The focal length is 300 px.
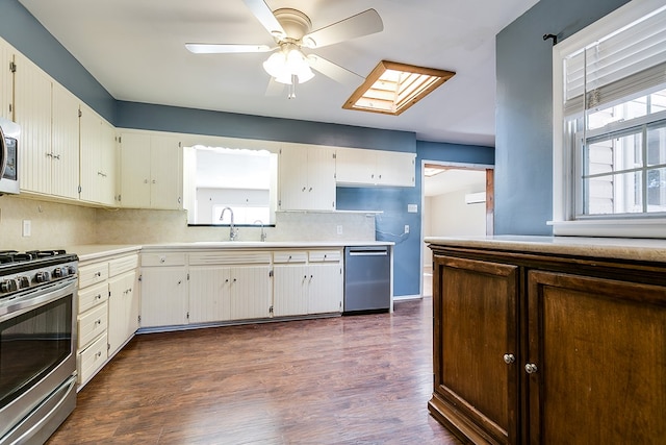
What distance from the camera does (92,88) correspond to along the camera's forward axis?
2768mm

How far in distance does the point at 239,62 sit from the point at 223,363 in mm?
2470

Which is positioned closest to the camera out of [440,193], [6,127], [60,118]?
[6,127]

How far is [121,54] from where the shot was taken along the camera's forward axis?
2428mm

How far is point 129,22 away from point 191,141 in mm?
1525

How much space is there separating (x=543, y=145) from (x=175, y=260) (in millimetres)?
3295

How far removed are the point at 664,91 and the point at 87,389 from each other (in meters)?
3.66

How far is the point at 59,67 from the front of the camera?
7.47ft

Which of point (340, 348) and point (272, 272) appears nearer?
point (340, 348)

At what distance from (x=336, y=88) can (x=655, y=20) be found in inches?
86.1

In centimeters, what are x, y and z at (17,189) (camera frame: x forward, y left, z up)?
(169, 177, 19)

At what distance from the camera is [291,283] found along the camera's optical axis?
3.47m

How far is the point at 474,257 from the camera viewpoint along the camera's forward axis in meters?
1.44

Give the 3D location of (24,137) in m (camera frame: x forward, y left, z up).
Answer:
(1.82, 1.86, 0.52)

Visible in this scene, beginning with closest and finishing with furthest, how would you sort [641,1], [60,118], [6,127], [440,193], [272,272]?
[641,1]
[6,127]
[60,118]
[272,272]
[440,193]

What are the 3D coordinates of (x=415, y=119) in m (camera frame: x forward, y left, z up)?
(3.83, -1.05, 1.31)

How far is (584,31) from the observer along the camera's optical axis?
156 centimetres

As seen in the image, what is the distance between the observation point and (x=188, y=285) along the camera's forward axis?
3.15m

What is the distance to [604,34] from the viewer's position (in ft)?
4.87

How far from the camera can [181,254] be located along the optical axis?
3141 millimetres

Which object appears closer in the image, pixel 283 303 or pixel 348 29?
pixel 348 29

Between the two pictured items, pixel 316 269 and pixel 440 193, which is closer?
pixel 316 269

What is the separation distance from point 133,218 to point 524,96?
12.9ft
